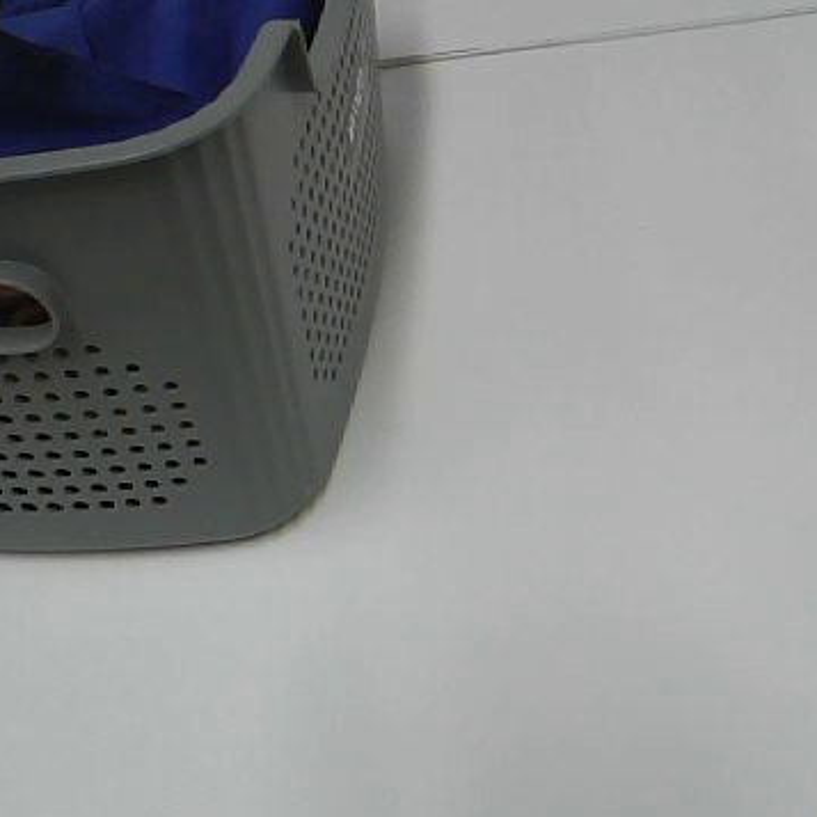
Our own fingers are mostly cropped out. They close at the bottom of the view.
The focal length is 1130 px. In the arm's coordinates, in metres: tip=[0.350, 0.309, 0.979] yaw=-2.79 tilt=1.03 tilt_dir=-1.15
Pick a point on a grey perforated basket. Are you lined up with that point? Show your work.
Grey perforated basket: at (56, 413)
Where the gripper would land if it went straight down: below the picture
Error right in the picture ≈ -0.132 m
Error up in the picture ≈ 0.217 m
Picture right, in the arm's axes = (cos(yaw), sin(yaw)) = (cos(-2.79), sin(-2.79)) = (-0.939, -0.344)
Picture up, in the arm's axes = (-sin(yaw), cos(yaw)) = (0.344, -0.939)
Move = error right × picture right + error up × picture up = -0.132 × (-0.939, -0.344) + 0.217 × (0.344, -0.939) = (0.199, -0.158) m
New position = tip + move = (0.350, 0.309) + (0.199, -0.158) = (0.549, 0.151) m
Distance to move = √(0.199² + (-0.158)²) = 0.254 m
Lined up (within 0.02 m)? 0.254 ≥ 0.02, so no
